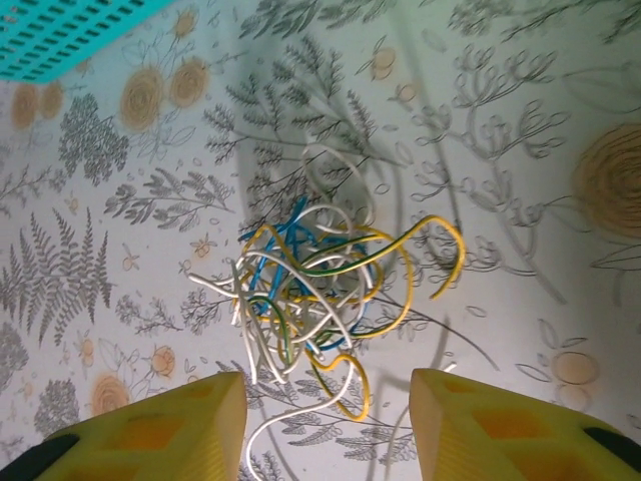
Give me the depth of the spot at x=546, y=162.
Roughly 13.8 cm.
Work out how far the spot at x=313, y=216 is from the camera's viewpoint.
Roughly 18.1 cm.
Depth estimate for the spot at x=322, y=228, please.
Roughly 17.3 cm.
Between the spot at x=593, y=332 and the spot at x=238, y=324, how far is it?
Roughly 15.0 cm.
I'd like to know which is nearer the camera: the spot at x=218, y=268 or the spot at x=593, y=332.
The spot at x=593, y=332.
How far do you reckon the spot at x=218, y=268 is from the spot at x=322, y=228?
Roughly 6.8 cm.
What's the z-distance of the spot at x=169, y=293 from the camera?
Roughly 22.3 cm.
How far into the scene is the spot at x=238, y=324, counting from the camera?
Roughly 19.8 cm.
